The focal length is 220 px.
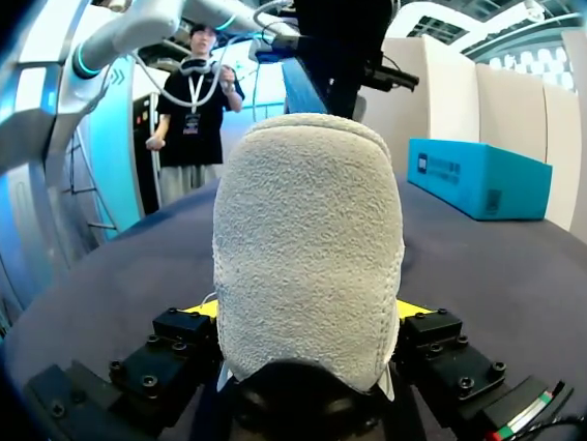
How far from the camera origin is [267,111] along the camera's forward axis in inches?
65.12

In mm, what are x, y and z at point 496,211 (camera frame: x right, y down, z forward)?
(383, -17, 279)

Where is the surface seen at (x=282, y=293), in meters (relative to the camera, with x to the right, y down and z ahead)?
(-0.004, 0.022, 0.063)

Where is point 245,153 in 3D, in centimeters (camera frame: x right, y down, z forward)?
(-1.7, -2.3, 7.1)

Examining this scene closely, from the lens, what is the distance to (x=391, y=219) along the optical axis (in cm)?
6.8

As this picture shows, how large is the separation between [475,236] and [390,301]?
294mm

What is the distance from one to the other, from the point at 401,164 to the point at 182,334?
183.8cm

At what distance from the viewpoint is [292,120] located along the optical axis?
0.072 m

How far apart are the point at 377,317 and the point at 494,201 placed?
40.8 cm

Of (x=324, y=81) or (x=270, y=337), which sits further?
(x=324, y=81)

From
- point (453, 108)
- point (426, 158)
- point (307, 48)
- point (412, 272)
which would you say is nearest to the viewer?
point (307, 48)

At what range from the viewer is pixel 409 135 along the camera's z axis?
1.447 m

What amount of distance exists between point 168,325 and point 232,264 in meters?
0.041

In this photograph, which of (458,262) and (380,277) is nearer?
(380,277)

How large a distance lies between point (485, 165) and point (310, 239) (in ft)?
1.293

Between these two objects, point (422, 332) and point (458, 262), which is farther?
point (458, 262)

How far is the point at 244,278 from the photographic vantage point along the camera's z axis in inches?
2.65

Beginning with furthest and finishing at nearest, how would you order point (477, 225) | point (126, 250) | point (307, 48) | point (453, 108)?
1. point (453, 108)
2. point (477, 225)
3. point (126, 250)
4. point (307, 48)

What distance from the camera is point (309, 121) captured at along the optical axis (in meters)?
0.070

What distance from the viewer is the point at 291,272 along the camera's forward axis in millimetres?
64

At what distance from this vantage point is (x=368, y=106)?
1559 mm

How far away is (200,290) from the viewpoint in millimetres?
177

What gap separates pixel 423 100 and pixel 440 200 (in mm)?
1370
